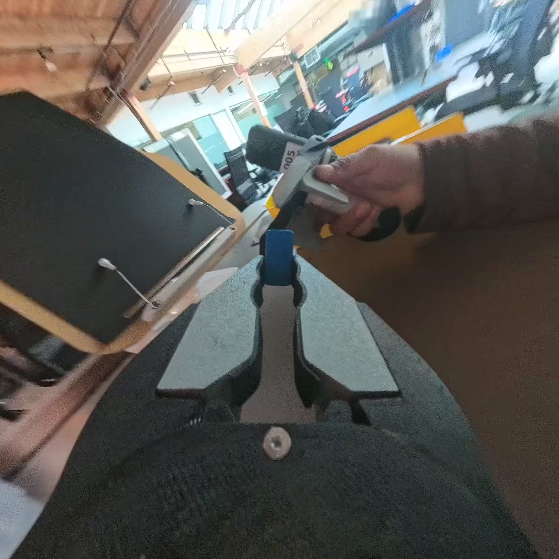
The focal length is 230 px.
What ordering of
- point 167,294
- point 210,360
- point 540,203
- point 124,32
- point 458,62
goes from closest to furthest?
point 210,360
point 540,203
point 167,294
point 458,62
point 124,32

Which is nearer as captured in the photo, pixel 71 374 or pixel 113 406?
pixel 113 406

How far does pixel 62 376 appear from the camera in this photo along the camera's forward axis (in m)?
1.35

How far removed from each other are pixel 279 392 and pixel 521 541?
0.20 meters

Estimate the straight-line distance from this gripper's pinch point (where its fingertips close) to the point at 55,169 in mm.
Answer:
410

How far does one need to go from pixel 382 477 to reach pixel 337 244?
36.5cm

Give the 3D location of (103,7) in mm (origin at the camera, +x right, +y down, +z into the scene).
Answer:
(-2598, -4017, 3463)

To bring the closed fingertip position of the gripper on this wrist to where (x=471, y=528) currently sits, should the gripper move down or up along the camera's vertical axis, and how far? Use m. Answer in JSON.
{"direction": "down", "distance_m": 0.056}

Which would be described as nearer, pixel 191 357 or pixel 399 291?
pixel 191 357

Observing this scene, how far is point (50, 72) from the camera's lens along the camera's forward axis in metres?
3.86

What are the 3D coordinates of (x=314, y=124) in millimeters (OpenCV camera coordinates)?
(292, -1312, 1985)

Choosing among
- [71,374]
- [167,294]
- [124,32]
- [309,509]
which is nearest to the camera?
[309,509]

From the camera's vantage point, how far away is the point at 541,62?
9.045ft

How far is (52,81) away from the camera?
12.755 feet

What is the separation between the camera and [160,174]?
0.43 metres

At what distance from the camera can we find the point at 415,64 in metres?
2.54

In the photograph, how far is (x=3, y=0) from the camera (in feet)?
8.83

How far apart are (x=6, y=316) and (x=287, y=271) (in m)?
1.75

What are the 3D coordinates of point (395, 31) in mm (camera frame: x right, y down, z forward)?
(987, -2100, 1989)

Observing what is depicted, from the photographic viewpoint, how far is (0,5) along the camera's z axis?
107.05 inches

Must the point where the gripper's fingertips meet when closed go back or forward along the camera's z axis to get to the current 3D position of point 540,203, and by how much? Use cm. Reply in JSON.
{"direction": "forward", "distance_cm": 6.6}

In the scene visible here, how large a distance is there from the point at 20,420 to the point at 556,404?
715mm

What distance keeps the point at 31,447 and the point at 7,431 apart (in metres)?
0.15

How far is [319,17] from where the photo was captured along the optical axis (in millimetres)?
4909

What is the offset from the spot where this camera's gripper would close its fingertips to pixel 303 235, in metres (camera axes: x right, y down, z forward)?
(0.025, -0.032, 0.094)

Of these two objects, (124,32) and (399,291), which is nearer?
(399,291)

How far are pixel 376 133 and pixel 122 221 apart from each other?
484mm
